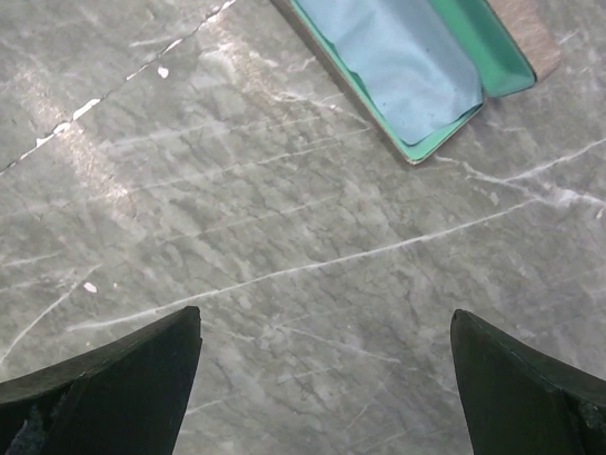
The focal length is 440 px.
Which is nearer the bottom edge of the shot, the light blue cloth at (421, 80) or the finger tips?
The finger tips
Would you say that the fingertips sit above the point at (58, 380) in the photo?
Yes
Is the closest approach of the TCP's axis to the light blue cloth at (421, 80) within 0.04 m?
No
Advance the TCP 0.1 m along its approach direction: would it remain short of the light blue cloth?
Yes
